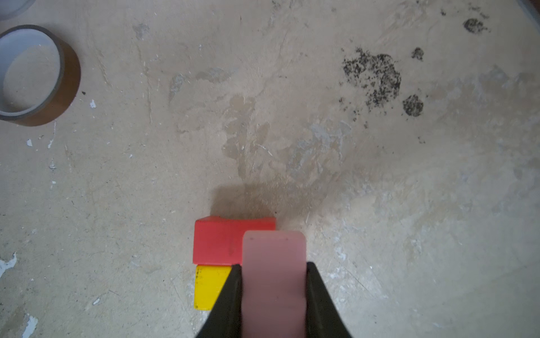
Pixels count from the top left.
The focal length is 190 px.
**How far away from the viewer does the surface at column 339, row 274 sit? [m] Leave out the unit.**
0.160

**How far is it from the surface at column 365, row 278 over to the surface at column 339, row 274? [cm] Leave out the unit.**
2.1

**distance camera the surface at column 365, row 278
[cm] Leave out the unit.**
15.9

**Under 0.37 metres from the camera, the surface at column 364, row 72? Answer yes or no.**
yes

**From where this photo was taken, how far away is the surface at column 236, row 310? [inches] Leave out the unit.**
2.9

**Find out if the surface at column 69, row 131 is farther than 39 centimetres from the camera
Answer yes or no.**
no

